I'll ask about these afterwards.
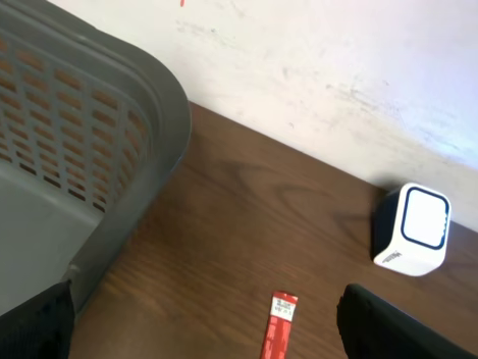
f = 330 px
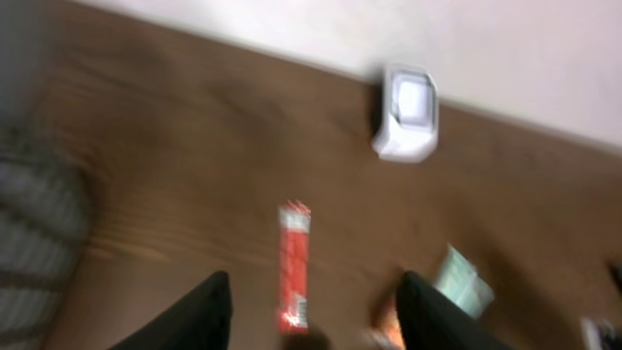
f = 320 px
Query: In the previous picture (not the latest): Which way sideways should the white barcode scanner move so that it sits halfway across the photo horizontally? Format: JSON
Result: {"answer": "left"}
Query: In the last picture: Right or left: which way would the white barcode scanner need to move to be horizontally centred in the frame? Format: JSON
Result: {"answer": "left"}
